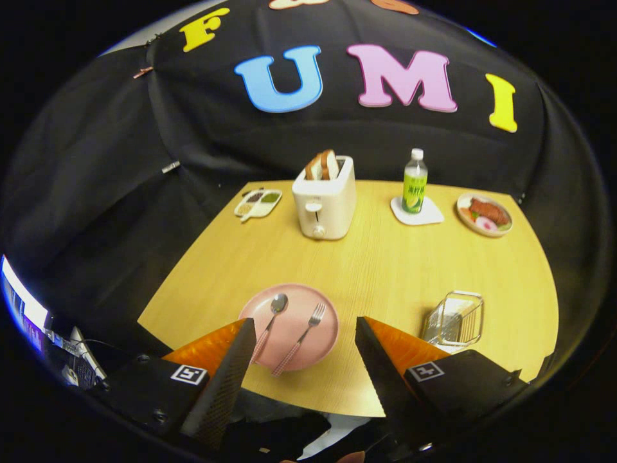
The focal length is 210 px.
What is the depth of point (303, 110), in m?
0.626
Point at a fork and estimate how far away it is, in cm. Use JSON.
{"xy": [305, 333], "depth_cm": 36.3}
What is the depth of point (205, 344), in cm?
9.8
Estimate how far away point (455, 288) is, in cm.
35.3
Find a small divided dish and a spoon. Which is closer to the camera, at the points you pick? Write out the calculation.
Small divided dish: pixel (258, 202), depth ≈ 76.6 cm
Spoon: pixel (276, 308), depth ≈ 41.5 cm
Depths: 41.5 < 76.6
Closer to the camera: spoon
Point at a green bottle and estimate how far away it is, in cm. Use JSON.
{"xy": [414, 183], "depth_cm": 46.9}
